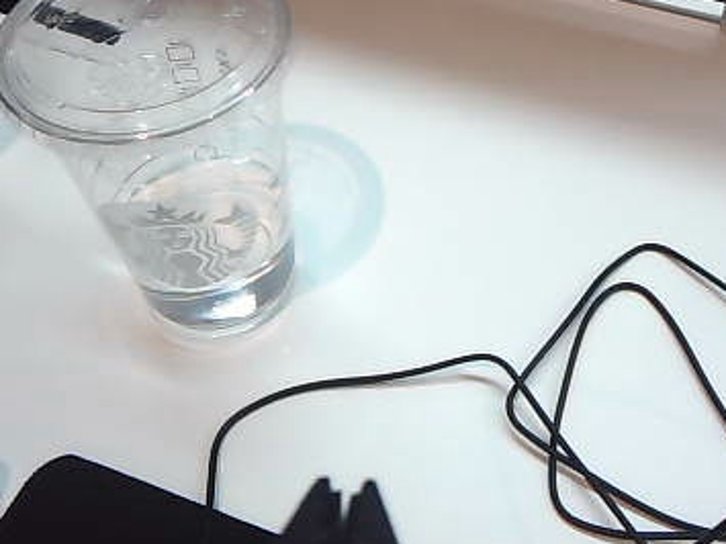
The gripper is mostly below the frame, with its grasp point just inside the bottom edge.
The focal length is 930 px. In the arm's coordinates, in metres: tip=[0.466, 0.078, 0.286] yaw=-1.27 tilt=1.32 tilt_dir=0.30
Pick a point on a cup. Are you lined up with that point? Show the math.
Cup: at (142, 60)
Spot straight below the gripper: below the image
Error right in the image ≈ -0.089 m
Error up in the image ≈ 0.187 m
Image right, in the arm's axes = (cos(yaw), sin(yaw)) = (cos(-1.27), sin(-1.27)) = (0.296, -0.955)
Image up, in the arm's axes = (-sin(yaw), cos(yaw)) = (0.955, 0.296)
Move = error right × image right + error up × image up = -0.089 × (0.296, -0.955) + 0.187 × (0.955, 0.296) = (0.152, 0.140) m
New position = tip + move = (0.466, 0.078) + (0.152, 0.140) = (0.618, 0.218) m
Length of the move = √(0.152² + 0.140²) = 0.207 m
Lined up (within 0.02 m)? 0.207 ≥ 0.02, so no
